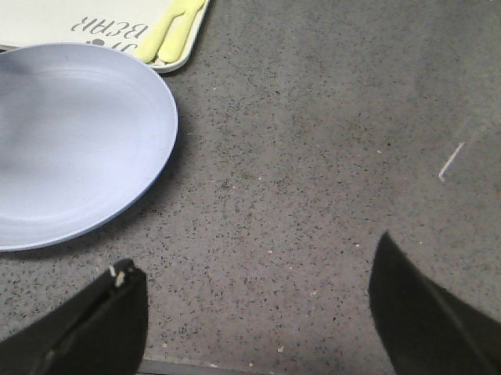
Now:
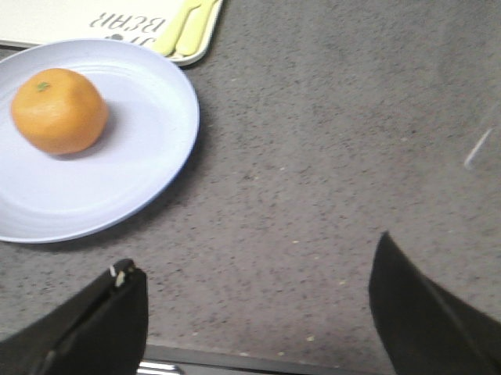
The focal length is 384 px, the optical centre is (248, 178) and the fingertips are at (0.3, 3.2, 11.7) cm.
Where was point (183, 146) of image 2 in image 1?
[161, 154]
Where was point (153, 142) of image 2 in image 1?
[130, 149]
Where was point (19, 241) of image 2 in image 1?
out of view
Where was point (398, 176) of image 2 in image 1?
[372, 188]
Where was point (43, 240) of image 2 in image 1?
[12, 248]
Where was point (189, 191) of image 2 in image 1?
[166, 200]
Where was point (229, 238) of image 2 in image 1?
[204, 248]
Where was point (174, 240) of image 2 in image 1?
[148, 249]
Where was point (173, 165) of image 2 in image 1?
[150, 173]
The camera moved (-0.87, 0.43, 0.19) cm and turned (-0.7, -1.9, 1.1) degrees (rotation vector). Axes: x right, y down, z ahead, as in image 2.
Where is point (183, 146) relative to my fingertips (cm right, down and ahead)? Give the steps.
Same point in image 1: (161, 154)
Lens distortion: small
With the camera's turn undone = (161, 154) rotated by (0.7, 1.9, -1.1) degrees = (174, 151)
Shift in x = 174 - 183 = -9 px, too small to triangulate
Estimated depth ≈ 33.0 cm
Right of the camera = (x - centre x) × depth / focal length = (183 - 248) × 33.0 / 384 = -5.6 cm
Down from the camera = (y - centre y) × depth / focal length = (146 - 178) × 33.0 / 384 = -2.8 cm
Offset = (right, down, depth) - fingertips = (-5.6, -2.8, 33.0) - (0.3, 3.2, 11.7) = (-5.9, -6.0, 21.3) cm
Between the fingers? no
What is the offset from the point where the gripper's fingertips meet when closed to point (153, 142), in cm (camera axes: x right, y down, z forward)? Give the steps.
Same point in image 1: (130, 149)
Lens distortion: small, but there's too little parallax to triangulate reliably
Estimated depth ≈ 35.6 cm
Right of the camera = (x - centre x) × depth / focal length = (153 - 248) × 35.6 / 384 = -8.8 cm
Down from the camera = (y - centre y) × depth / focal length = (142 - 178) × 35.6 / 384 = -3.3 cm
Offset = (right, down, depth) - fingertips = (-8.8, -3.3, 35.6) - (0.3, 3.2, 11.7) = (-9.1, -6.5, 23.9) cm
Between the fingers? no
